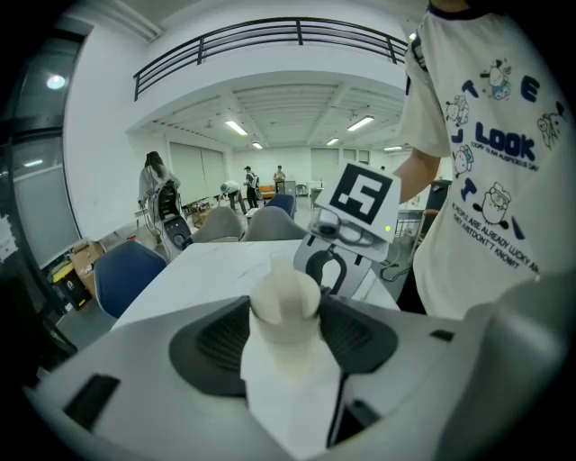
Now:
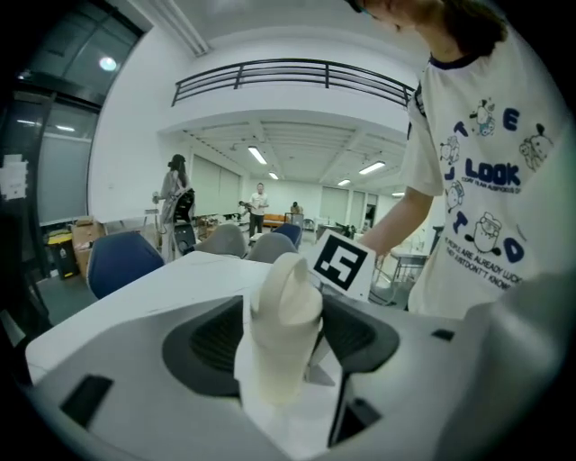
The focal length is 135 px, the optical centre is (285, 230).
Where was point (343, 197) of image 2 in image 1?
[333, 157]
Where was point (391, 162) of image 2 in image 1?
[381, 116]
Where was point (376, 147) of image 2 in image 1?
[363, 101]
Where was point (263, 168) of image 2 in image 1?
[244, 140]
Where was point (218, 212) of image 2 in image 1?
[207, 194]
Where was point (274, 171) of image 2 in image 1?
[257, 140]
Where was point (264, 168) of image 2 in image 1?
[245, 140]
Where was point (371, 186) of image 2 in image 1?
[361, 143]
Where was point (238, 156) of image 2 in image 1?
[216, 132]
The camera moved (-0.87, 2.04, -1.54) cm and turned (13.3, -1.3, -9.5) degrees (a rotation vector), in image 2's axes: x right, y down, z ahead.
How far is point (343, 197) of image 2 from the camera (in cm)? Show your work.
Match in image 1: (333, 157)
Lens distortion: too large to triangulate
Depth ≈ 530.3 cm
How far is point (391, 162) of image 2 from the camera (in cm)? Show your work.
Match in image 1: (381, 116)
Lens distortion: too large to triangulate
Depth ≈ 296.8 cm
